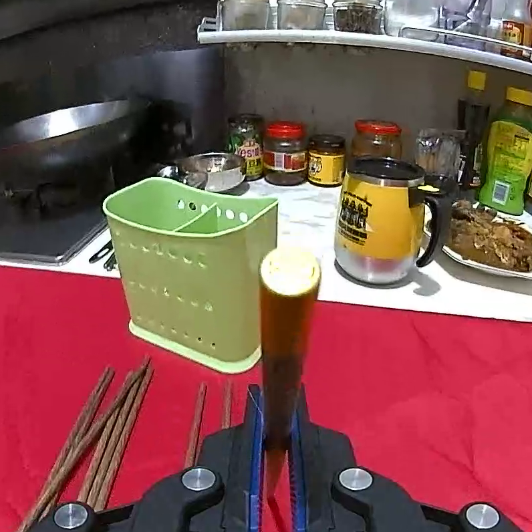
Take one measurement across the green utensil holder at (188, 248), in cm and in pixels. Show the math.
True size ≈ 15.3 cm
Edge pixels: (171, 350), (195, 189)
Apparent size = √((195 − 171)² + (350 − 189)²) = 163 px
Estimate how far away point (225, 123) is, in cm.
77.3
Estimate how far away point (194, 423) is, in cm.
30.4
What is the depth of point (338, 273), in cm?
49.9
